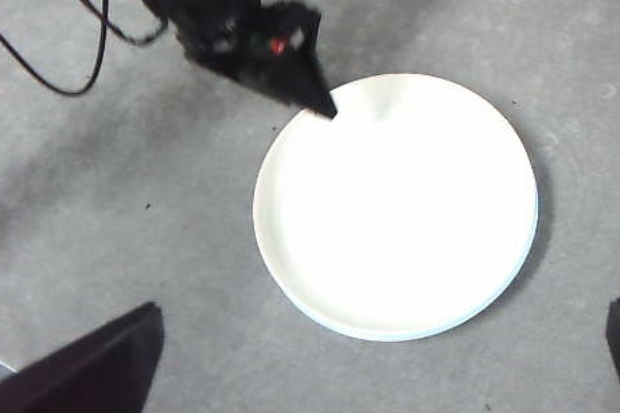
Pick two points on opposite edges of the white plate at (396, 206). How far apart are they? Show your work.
Actual size ≈ 20.1 cm
Opposite edges: (281, 287), (512, 128)
Size in the image = √((512 - 281)² + (287 - 128)²) = 280 px
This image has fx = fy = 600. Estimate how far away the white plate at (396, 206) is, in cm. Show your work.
Distance = focal length × actual size / size in the image = 600 × 20.1 / 280 = 43.1 cm
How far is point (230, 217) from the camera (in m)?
0.482
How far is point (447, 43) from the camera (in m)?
0.535
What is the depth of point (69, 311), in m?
0.468
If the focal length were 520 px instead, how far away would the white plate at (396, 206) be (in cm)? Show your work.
Distance = focal length × actual size / size in the image = 520 × 20.1 / 280 = 37.3 cm
